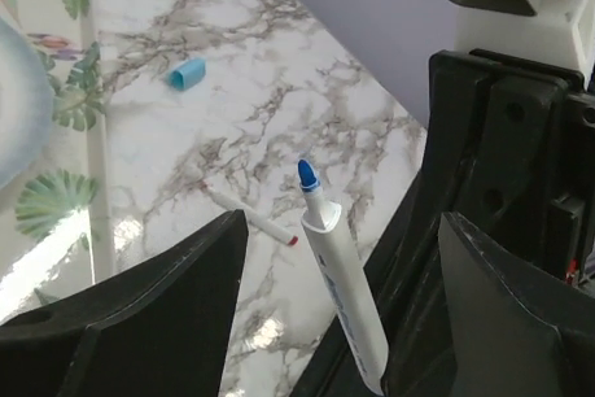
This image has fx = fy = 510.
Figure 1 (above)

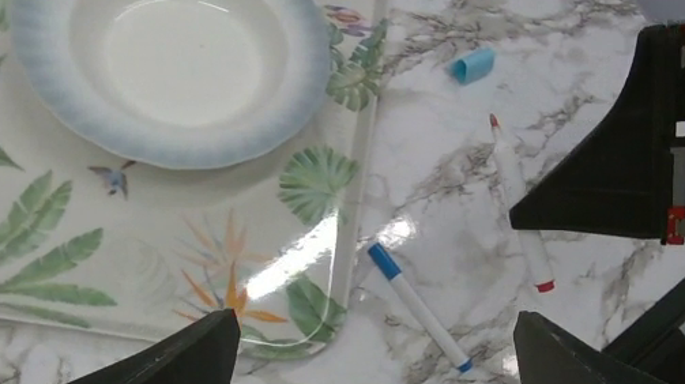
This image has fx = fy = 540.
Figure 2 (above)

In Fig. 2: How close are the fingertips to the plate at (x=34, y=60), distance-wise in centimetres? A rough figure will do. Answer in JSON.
{"result_cm": 33}
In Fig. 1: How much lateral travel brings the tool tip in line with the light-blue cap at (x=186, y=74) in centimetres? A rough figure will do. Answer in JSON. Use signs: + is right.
{"right_cm": -18}
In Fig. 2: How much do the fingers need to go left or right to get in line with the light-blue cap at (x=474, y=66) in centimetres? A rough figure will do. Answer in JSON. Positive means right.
{"right_cm": 8}
